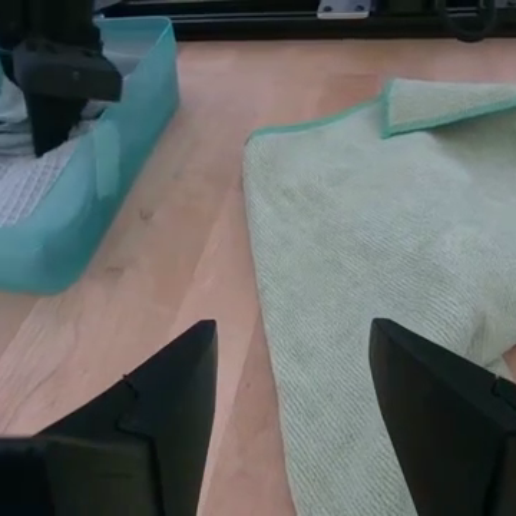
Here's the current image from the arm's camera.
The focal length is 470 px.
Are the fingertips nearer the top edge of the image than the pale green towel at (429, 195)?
No.
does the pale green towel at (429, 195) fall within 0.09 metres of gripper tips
No
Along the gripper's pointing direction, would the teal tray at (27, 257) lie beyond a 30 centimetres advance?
No
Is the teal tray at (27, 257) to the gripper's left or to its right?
Confirmed: left.
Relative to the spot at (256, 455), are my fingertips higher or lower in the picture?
In the picture, the fingertips appear higher than the spot at (256, 455).
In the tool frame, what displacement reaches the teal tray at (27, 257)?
You'd move 0.140 metres left, 0.033 metres down and 0.153 metres forward.
